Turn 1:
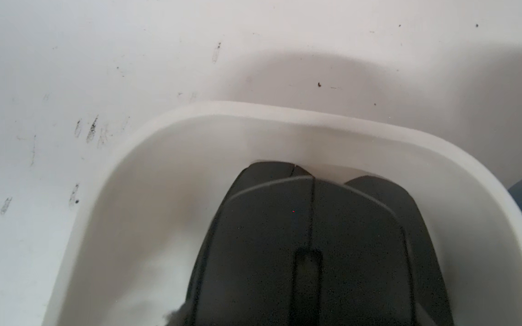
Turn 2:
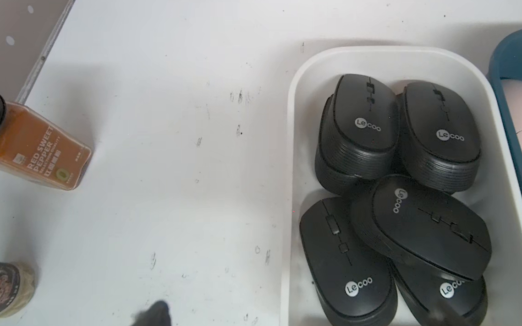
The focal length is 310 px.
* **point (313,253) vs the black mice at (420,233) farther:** Point (313,253).
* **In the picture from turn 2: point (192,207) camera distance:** 29.6cm.
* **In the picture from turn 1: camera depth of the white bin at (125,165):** 12.6cm.
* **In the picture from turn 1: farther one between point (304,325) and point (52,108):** Point (52,108).
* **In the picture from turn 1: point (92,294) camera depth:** 12.8cm.
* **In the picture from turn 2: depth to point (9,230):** 31.6cm.
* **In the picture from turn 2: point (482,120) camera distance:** 22.5cm.
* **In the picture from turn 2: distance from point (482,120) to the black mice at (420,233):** 10.3cm.
